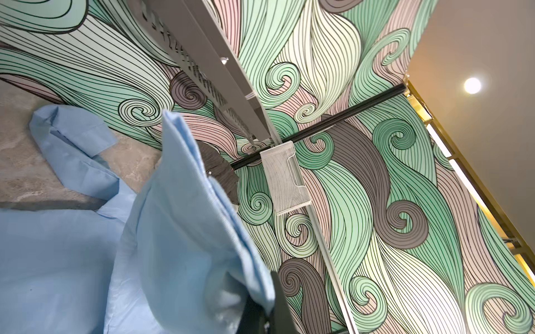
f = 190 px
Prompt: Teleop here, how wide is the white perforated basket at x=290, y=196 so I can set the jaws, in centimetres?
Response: 14.7 centimetres

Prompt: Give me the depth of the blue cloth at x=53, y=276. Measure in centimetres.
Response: 29.3 centimetres

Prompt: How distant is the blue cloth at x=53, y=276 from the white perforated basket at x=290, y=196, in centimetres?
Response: 65.2 centimetres

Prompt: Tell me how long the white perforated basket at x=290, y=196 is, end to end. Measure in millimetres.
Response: 264 millimetres

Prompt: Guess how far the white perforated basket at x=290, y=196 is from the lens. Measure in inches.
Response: 30.2 inches

